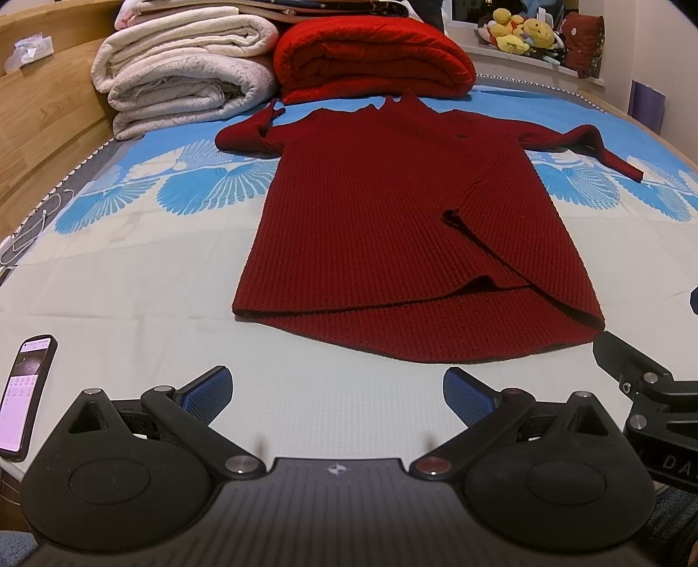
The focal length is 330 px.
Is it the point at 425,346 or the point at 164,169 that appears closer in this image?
the point at 425,346

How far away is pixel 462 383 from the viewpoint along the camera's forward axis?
0.389 feet

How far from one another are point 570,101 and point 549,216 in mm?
1114

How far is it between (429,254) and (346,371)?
14.2cm

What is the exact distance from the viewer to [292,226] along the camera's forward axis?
34.6 cm

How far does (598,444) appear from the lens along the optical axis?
0.054 m

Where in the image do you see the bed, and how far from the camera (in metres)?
(131,271), 0.344 metres

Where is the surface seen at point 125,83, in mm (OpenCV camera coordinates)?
(-641, -624, 661)

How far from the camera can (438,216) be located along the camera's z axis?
13.39 inches

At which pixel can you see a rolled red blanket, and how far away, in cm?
(375, 57), 69.6 cm

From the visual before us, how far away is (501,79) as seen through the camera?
1.019 m

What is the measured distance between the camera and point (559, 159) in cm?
50.1

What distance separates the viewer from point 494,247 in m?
0.304

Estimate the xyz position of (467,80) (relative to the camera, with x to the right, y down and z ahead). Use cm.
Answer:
(36.7, -61.2, 74.5)

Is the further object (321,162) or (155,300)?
(321,162)

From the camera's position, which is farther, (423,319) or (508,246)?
(508,246)

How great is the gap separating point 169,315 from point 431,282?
9.89 inches

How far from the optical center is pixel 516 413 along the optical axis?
7.8cm

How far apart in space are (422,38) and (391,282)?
769 mm

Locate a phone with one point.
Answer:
(26,393)
